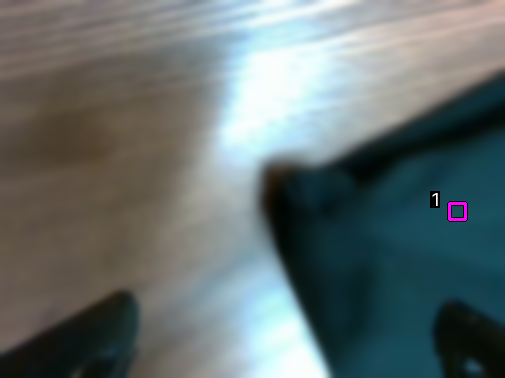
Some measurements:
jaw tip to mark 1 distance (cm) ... 12
